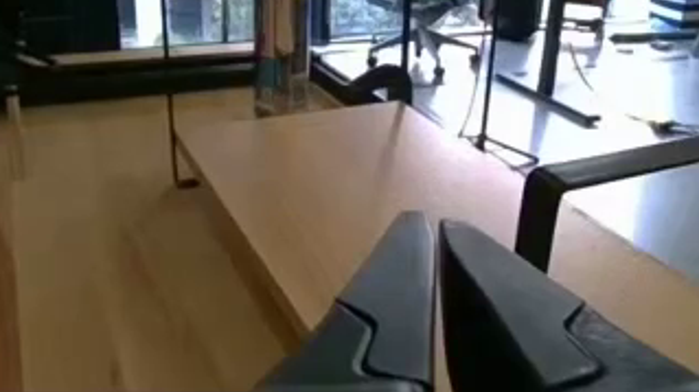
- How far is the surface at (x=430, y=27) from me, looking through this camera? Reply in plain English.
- About 3.87m.
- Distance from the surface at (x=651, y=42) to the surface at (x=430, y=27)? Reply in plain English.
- About 1.97m, straight-line.
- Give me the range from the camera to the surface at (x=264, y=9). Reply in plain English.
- Maybe 0.66m.
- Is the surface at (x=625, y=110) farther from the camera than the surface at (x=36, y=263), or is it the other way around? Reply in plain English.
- It would be the surface at (x=625, y=110).
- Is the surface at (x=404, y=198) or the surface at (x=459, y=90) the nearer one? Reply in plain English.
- The nearer one is the surface at (x=404, y=198).
